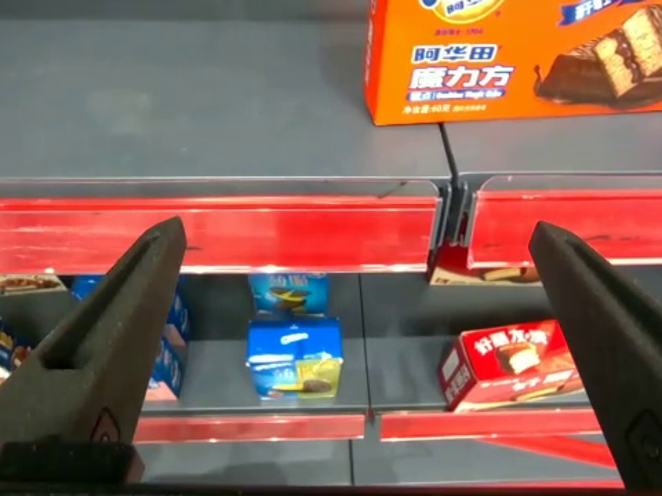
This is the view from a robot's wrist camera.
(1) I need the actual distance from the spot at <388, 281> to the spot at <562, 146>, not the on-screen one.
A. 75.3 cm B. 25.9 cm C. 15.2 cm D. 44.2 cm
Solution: D.
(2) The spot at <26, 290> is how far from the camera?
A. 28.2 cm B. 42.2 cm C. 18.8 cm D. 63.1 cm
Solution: D.
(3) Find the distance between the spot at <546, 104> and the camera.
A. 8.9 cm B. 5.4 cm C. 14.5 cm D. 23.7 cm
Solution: D.
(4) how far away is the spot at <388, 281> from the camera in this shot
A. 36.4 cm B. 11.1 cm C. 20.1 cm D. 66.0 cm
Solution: D.
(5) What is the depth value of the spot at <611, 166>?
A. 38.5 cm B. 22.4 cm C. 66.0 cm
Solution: B.
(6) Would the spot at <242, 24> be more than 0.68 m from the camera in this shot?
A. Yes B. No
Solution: B.
